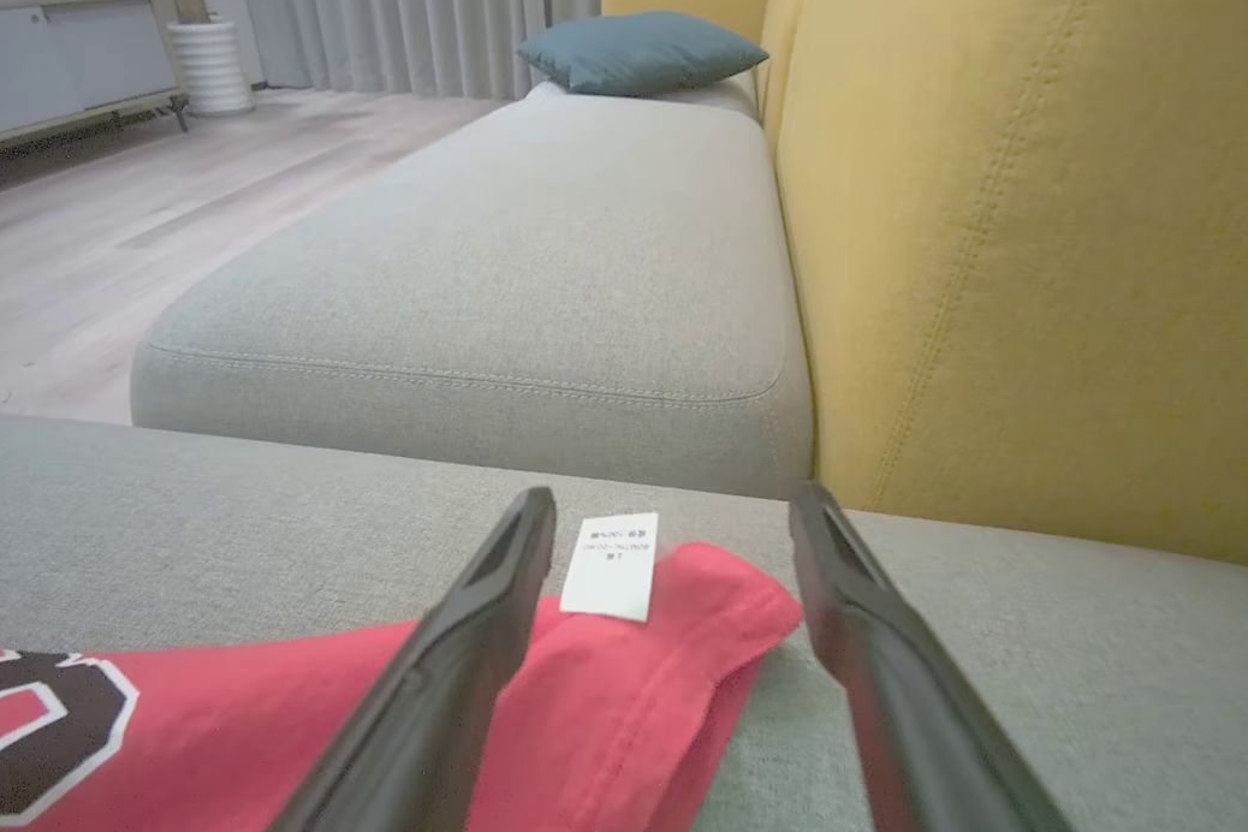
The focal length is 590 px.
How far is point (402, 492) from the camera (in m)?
0.281
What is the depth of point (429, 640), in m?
0.074
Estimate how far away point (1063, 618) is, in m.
0.242
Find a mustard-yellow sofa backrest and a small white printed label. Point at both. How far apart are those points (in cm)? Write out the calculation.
Mustard-yellow sofa backrest: pixel (1095, 215), depth: about 26.4 cm
Small white printed label: pixel (612, 564), depth: about 17.5 cm
Offset across the image: about 25.6 cm
Depth offset = 26.4 - 17.5 = 8.9 cm
Straight-line distance = sqrt(offset across the image^2 + depth offset^2) = sqrt(25.6^2 + 8.9^2) = 27.1 cm
